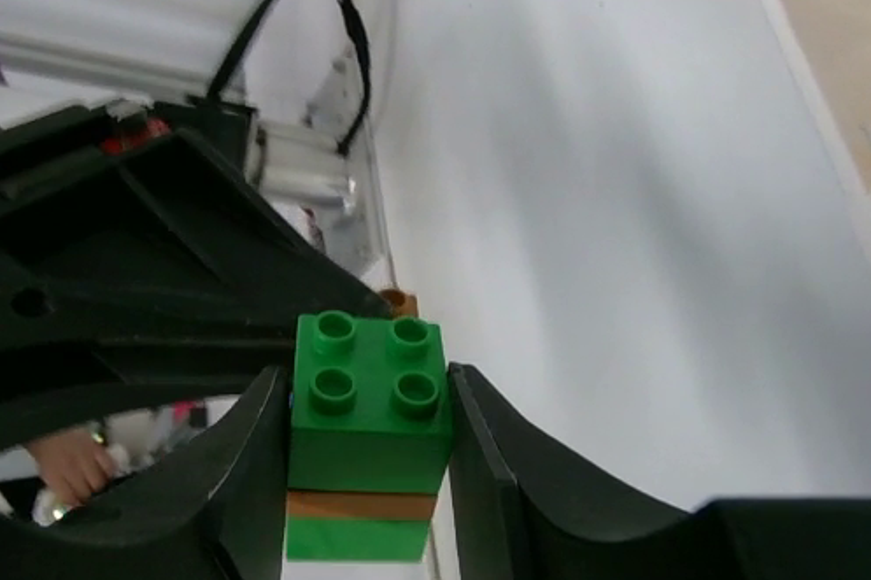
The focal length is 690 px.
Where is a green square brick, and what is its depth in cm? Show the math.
Position in the image: (374, 424)
Endpoints: (369, 491), (375, 322)
Size in pixels = sqrt((375 - 369)**2 + (491 - 322)**2) = 169 px
Actual size ~ 3.4 cm
Distance = focal length * actual size / size in pixels = 690 * 3.4 / 169 = 13.9 cm
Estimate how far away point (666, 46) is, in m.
0.298
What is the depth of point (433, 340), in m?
0.146
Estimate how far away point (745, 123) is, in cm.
26.3
